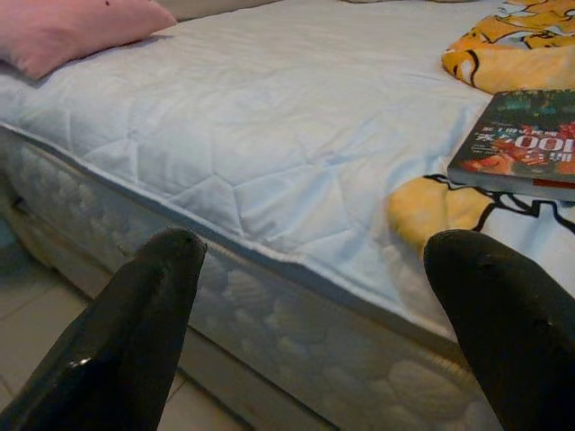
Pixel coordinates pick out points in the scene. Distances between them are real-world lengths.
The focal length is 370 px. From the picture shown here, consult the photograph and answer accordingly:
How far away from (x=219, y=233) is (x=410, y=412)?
0.255 m

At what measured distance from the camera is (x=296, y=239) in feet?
1.108

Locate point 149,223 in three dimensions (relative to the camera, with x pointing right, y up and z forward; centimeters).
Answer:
(-18.5, -1.3, 49.1)

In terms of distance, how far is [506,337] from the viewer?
0.071 meters

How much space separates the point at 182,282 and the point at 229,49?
2.599 feet

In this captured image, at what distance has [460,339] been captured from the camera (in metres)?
0.088

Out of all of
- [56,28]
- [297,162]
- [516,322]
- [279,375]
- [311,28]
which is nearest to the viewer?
[516,322]

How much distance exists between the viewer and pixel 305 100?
519 millimetres

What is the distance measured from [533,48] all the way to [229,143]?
52.8 cm

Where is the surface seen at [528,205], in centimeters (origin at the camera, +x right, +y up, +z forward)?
(18.2, 0.6, 27.6)

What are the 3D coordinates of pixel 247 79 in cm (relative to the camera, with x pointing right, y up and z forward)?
(-6.6, 22.4, 61.1)

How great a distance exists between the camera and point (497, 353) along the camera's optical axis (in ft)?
0.242

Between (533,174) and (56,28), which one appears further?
(56,28)

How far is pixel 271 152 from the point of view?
1.371ft

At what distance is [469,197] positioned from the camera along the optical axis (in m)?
0.293

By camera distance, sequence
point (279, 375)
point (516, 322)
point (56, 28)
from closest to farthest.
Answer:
point (516, 322) < point (279, 375) < point (56, 28)

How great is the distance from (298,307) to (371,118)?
24.4cm

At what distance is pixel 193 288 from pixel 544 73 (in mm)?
507

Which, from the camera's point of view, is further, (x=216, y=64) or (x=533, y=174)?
(x=216, y=64)

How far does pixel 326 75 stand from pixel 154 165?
0.314m

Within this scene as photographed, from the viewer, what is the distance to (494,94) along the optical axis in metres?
0.434

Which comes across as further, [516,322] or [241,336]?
[241,336]

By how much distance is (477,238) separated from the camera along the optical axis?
0.088 m
